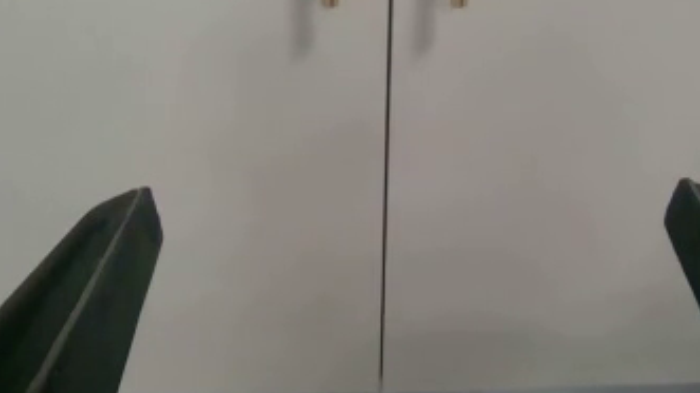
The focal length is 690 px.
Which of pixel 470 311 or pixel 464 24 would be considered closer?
pixel 464 24

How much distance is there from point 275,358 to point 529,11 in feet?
1.383

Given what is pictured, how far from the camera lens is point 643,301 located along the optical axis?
2.133 feet

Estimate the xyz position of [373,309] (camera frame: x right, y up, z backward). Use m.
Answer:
(0.022, -0.107, -0.649)

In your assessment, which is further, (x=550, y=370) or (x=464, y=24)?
(x=550, y=370)

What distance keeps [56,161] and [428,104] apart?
0.881 feet

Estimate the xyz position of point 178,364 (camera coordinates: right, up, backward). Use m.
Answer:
(-0.172, -0.170, -0.691)

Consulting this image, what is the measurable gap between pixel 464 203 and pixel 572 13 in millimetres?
175

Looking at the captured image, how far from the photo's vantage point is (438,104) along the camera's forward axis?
0.493m

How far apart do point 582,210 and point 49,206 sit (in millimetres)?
421

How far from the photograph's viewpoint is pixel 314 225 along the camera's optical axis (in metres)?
0.568

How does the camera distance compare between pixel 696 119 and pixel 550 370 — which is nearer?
pixel 696 119

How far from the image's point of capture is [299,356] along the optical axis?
69.5 cm

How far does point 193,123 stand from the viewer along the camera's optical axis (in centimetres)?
49.2

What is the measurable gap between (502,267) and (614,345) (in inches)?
7.19

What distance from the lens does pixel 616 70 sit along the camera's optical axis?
1.565 feet

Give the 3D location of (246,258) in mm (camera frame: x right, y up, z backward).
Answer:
(-88, -54, -592)

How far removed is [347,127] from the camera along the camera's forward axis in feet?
1.650

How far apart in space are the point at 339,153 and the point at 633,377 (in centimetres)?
44.6

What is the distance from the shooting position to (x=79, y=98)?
0.468 metres

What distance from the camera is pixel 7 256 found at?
553 millimetres
